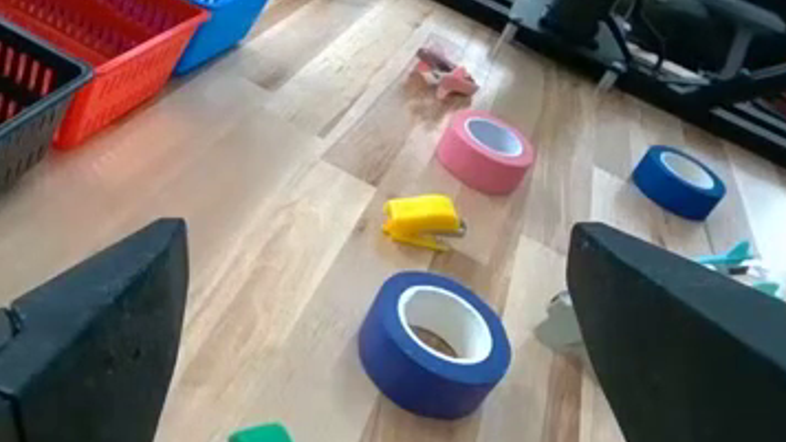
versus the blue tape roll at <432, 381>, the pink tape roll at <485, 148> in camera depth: farther
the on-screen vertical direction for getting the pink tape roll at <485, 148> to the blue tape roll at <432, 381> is down
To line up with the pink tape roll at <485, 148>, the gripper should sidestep right.
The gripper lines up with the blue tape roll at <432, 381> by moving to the right.
